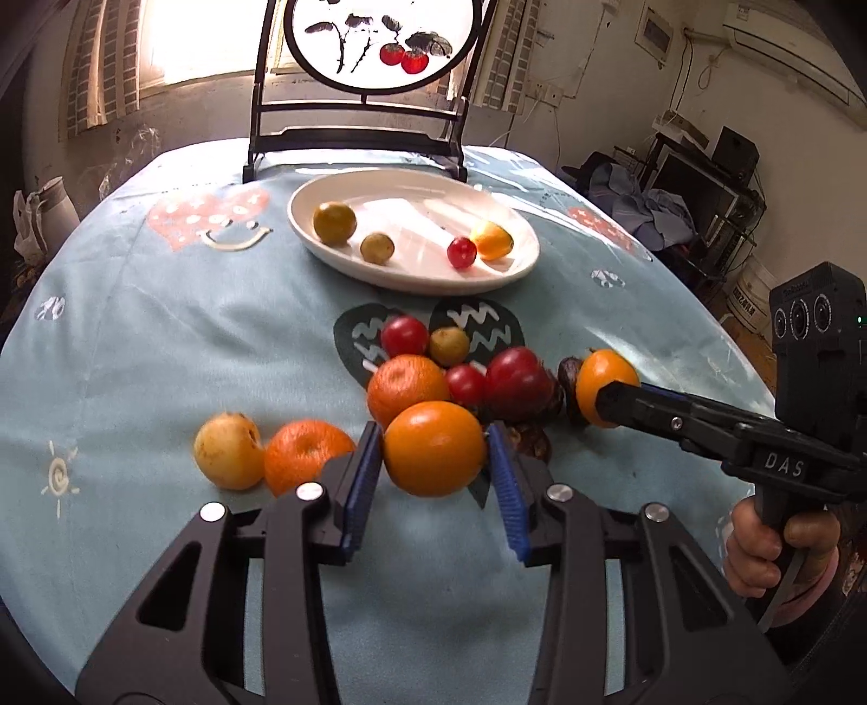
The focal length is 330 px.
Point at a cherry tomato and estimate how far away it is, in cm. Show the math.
Position in the image: (405, 334)
Edge pixels: (380, 337), (428, 333)
Size in the image = √((428 - 380)² + (337 - 333)²) = 48 px
Actual size ≈ 3.0 cm
Depth = focal length × actual size / size in the image = 330 × 3.0 / 48 = 20.6 cm
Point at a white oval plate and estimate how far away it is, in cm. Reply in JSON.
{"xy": [422, 209], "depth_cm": 38.1}
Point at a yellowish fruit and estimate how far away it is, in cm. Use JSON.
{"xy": [227, 446], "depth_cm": 12.2}
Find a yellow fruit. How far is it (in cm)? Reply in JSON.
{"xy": [492, 241], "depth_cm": 29.9}
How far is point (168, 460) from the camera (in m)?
0.13
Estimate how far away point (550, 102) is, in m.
1.05
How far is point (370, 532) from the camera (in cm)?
14.0
